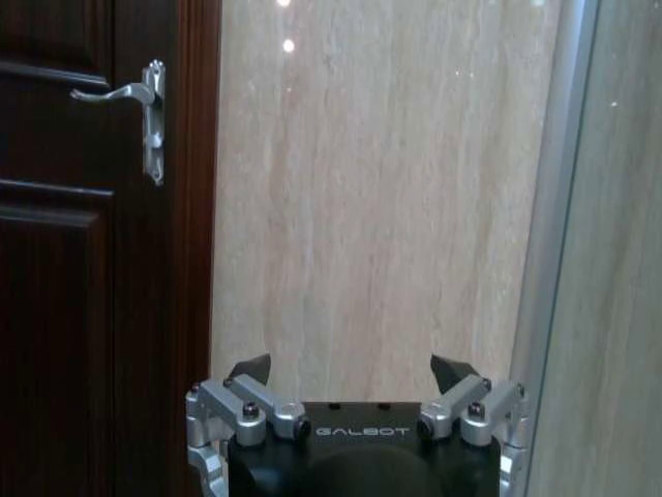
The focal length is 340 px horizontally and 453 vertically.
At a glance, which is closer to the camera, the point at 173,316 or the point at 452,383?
the point at 452,383

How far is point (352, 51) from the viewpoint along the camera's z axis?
0.492m

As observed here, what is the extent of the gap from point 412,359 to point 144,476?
1.785ft

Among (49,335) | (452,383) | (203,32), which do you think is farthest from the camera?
(49,335)

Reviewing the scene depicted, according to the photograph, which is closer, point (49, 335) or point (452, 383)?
point (452, 383)

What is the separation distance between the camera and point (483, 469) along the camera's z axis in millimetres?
112

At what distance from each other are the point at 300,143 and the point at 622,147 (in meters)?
0.496

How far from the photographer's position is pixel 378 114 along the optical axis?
0.508 m

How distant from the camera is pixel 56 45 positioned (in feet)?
1.762

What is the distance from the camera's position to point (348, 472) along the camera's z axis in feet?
0.346

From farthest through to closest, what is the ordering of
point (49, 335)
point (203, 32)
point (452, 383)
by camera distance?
point (49, 335), point (203, 32), point (452, 383)

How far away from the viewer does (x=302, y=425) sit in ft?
0.386

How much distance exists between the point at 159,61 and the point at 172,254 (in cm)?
25.9

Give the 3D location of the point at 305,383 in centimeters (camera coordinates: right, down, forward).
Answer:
(-4.6, 16.2, 54.6)

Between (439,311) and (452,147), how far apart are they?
0.662 ft

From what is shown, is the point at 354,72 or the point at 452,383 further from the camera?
the point at 354,72

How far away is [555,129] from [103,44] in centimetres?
74.2

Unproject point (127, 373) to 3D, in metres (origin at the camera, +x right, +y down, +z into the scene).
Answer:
(-0.383, 0.169, 0.614)

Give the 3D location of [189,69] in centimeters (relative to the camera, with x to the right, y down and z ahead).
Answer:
(-19.6, -18.5, 45.2)

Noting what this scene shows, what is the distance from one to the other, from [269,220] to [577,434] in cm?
63.4

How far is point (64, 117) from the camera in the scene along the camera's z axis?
21.65 inches

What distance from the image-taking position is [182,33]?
1.470ft

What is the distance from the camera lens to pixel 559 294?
0.532m
